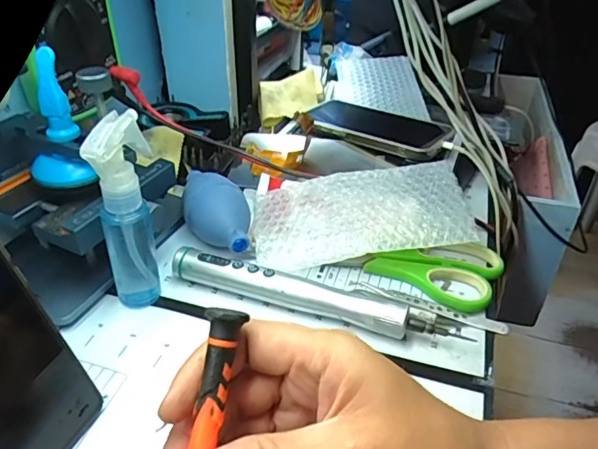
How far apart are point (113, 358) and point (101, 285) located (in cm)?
6.9

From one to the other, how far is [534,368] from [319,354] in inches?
46.33

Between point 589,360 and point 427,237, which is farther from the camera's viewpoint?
point 589,360

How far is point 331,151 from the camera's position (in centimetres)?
49.7

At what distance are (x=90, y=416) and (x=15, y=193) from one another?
0.549 feet

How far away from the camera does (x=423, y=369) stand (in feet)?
1.029

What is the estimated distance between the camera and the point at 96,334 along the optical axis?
0.331 m

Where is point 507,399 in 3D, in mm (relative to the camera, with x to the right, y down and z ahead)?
(484, 407, 1157)

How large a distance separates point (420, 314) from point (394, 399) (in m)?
0.151

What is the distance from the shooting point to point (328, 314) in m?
0.339

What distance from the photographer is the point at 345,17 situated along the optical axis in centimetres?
74.2

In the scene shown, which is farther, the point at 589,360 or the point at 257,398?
the point at 589,360

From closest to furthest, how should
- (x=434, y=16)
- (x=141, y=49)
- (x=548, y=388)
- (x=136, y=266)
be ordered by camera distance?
1. (x=136, y=266)
2. (x=434, y=16)
3. (x=141, y=49)
4. (x=548, y=388)

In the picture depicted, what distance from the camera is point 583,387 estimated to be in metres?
1.176

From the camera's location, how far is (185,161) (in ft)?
1.516

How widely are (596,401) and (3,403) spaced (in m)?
1.247

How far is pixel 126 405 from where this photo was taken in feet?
0.946

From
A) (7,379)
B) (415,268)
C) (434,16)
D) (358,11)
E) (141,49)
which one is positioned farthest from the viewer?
(358,11)

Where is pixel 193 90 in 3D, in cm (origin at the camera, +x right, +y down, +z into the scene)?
(-11.3, -14.4, 53.2)

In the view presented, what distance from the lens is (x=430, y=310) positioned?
348 mm

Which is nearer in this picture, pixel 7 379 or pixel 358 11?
pixel 7 379

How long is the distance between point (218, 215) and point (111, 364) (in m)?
0.129

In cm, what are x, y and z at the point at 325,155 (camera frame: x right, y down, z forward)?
(2.7, -7.0, 50.4)
